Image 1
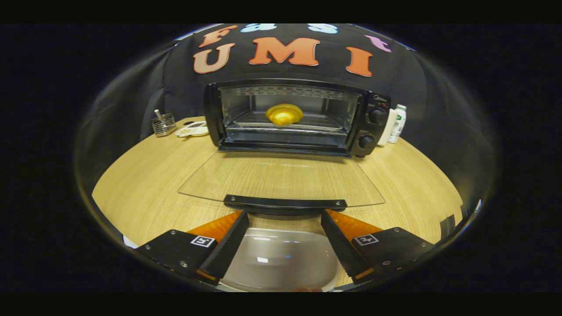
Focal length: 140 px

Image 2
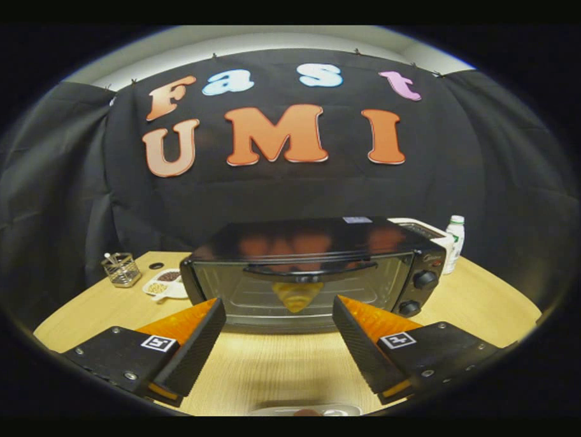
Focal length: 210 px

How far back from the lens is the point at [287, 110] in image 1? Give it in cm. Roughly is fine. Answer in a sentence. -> I'd say 27cm.
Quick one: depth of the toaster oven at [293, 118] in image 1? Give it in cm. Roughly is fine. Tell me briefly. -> Estimated at 27cm.
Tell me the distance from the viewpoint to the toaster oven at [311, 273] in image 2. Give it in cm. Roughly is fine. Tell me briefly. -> About 21cm from the camera.
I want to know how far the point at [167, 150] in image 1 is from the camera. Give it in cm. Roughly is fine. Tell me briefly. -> Close to 33cm.
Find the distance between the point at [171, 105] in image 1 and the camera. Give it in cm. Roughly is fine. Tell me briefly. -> 75cm, roughly.
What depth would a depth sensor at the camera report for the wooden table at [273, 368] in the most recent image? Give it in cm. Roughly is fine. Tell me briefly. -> Roughly 23cm.
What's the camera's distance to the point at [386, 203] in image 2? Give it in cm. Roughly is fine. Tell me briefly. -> Around 76cm.
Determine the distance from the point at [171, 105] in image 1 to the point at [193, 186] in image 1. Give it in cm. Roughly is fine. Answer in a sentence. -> My estimate is 104cm.
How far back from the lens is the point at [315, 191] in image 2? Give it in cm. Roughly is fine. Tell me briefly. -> About 77cm from the camera.
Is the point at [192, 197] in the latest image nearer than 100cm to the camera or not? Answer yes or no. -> Yes.
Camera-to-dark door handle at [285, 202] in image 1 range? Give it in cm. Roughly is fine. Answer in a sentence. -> I'd estimate 16cm.
